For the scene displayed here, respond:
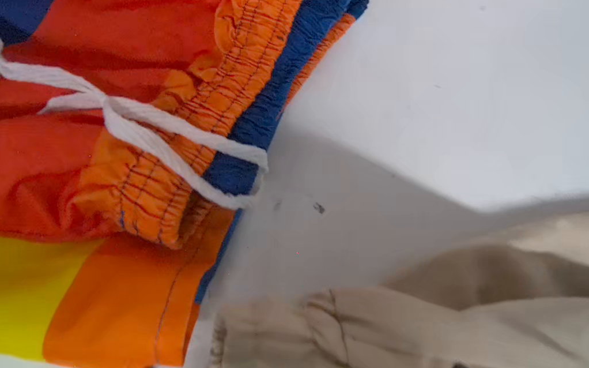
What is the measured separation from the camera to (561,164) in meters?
0.260

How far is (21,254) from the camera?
0.164 m

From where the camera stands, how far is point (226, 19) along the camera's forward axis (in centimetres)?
18.6

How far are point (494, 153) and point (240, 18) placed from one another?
0.178 meters

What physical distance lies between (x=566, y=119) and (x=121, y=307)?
0.296 metres

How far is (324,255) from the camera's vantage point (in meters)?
0.213

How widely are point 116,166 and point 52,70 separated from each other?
0.139ft

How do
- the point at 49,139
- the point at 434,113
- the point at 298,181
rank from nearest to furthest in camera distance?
the point at 49,139 < the point at 298,181 < the point at 434,113

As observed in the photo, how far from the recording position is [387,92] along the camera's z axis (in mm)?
241

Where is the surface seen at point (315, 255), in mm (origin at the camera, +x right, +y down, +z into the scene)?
(12, 36, 212)

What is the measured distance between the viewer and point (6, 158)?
139 mm

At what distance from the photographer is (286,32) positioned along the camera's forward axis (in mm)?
181

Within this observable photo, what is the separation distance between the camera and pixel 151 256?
0.568ft

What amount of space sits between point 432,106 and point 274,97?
4.41 inches

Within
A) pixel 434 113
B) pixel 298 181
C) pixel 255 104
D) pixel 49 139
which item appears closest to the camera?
pixel 49 139

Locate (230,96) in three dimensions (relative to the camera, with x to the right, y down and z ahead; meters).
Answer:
(-0.029, -0.038, 0.175)

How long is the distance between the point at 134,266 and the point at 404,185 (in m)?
0.152

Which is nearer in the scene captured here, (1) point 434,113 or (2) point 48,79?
(2) point 48,79

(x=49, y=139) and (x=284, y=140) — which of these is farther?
(x=284, y=140)

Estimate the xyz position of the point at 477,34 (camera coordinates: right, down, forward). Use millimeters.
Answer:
(129, -99, 266)

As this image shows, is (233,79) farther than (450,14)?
No

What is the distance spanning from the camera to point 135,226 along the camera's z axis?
0.555 ft

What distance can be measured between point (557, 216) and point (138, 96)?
24.9 centimetres
